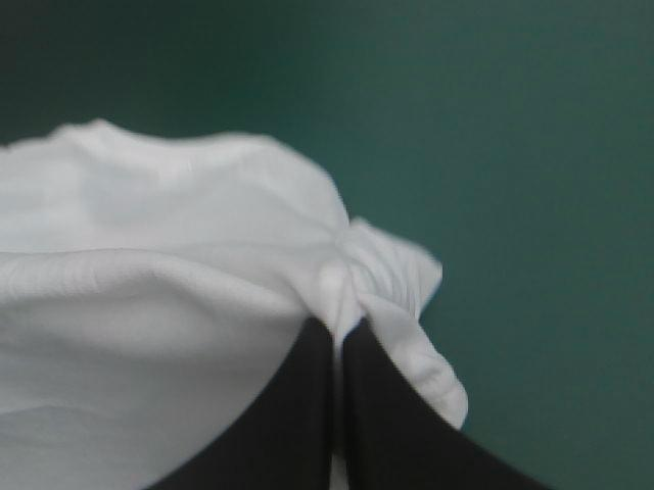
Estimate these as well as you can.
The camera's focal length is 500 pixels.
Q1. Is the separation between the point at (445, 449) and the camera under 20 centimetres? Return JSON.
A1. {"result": true}

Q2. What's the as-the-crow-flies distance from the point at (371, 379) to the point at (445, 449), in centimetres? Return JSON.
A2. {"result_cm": 2.2}

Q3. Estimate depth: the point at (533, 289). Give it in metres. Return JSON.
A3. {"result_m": 0.343}

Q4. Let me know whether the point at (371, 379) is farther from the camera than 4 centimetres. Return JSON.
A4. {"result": true}

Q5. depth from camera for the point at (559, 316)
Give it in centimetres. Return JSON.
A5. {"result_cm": 33.7}

